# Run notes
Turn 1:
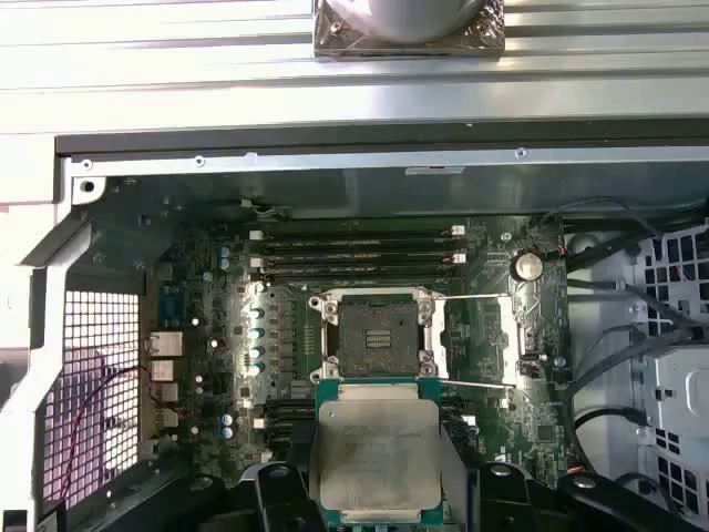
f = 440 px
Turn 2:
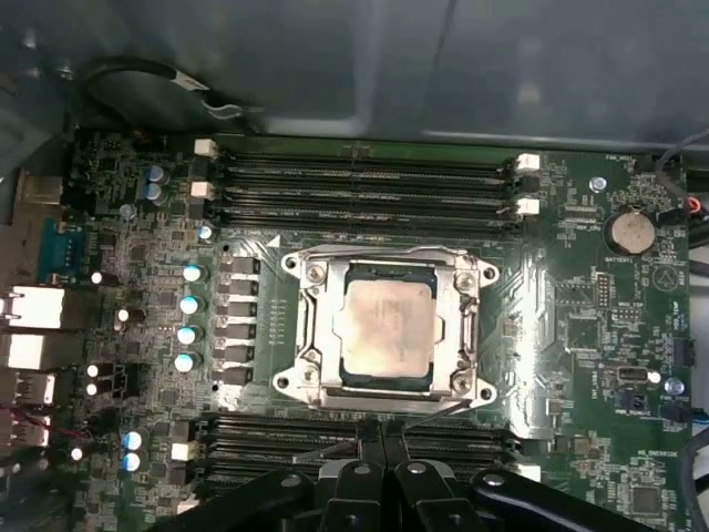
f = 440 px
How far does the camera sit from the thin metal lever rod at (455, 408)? I'd estimate 20.0 centimeters.
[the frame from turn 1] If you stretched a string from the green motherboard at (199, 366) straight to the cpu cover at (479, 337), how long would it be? Straight line: 21.0 centimeters.
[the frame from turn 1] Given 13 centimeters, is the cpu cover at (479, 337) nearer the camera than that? no
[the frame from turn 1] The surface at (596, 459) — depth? I'd estimate 33.1 centimeters.
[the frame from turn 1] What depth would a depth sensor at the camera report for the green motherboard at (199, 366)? That's 33.0 centimeters.
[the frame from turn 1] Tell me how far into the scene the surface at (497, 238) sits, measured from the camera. Looks like 33.3 centimeters.
